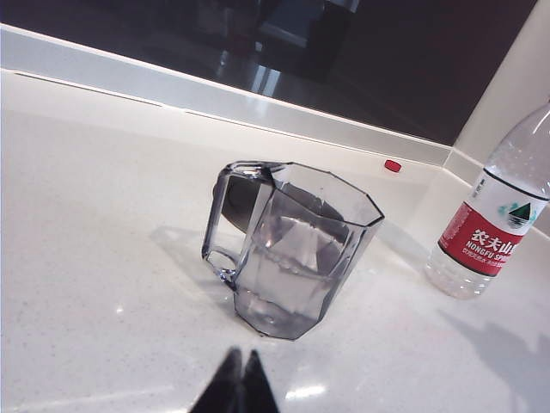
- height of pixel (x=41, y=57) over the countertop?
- 28 mm
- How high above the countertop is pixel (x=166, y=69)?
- 54 mm
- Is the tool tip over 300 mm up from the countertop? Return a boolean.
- false
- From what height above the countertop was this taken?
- 190 mm
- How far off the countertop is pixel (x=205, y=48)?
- 101 mm
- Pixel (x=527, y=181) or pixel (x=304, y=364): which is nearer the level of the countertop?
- pixel (x=304, y=364)
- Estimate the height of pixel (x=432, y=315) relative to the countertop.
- 0 mm
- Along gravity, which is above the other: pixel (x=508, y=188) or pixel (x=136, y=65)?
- pixel (x=508, y=188)
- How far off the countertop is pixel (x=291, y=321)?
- 18 mm
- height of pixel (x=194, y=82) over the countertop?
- 48 mm
